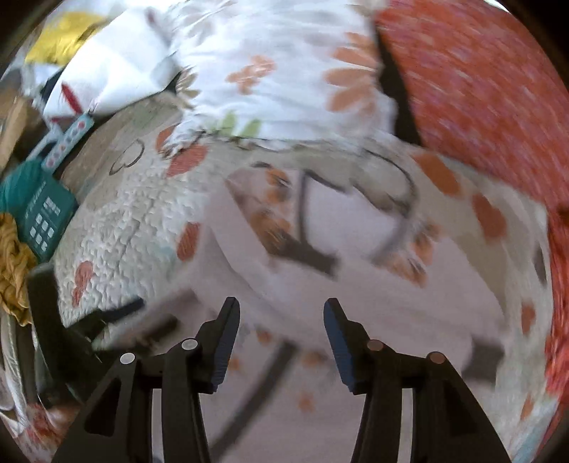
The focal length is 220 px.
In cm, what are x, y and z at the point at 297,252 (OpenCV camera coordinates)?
(1.9, 0.9, 25.3)

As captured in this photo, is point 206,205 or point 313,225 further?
point 206,205

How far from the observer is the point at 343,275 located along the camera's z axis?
0.229 meters

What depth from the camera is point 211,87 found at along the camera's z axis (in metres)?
0.302

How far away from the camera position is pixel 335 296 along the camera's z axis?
0.220m

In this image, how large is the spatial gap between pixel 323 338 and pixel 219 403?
0.132m

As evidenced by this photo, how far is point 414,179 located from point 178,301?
0.374 m

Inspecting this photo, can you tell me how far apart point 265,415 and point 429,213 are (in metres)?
0.318

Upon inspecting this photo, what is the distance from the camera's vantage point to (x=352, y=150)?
31.1 cm

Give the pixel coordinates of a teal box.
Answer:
(42, 217)

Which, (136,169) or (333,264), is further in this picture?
(136,169)

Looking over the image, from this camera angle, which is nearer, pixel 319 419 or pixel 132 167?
pixel 319 419

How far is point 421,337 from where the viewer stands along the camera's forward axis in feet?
0.602

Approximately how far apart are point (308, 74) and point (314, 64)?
1.9cm

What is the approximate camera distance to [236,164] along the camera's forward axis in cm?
33.7

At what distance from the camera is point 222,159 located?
0.348m

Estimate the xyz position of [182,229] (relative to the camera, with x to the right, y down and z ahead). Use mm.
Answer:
(-147, -23, 303)

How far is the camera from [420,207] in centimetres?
25.6
